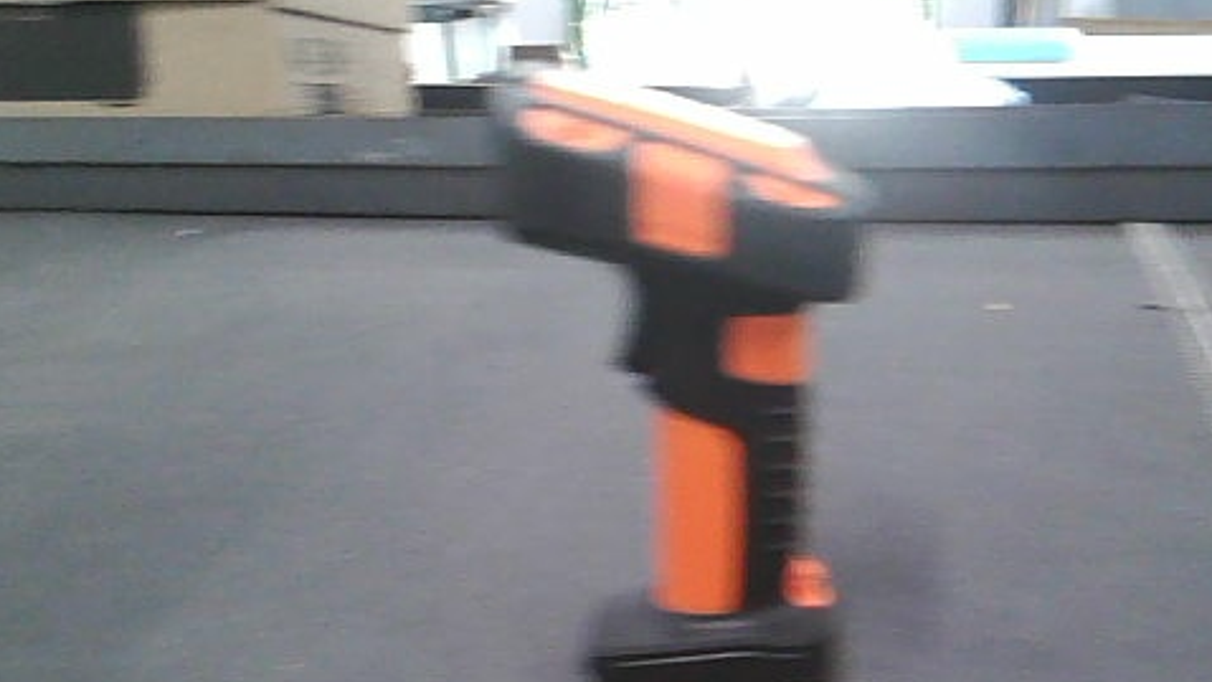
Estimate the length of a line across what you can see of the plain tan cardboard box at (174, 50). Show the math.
Actual size ≈ 8.5 cm
Edge pixels: (174, 6), (174, 115)
Apparent size = 115 - 6 = 109 px
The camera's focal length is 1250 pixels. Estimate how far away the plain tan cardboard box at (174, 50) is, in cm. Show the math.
Depth = focal length * actual size / apparent size = 1250 * 8.5 / 109 = 97.5 cm
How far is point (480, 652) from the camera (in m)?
0.415
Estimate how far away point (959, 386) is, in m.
0.629
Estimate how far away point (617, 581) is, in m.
0.455
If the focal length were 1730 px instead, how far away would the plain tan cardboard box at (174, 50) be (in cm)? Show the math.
Depth = focal length * actual size / apparent size = 1730 * 8.5 / 109 = 134.9 cm
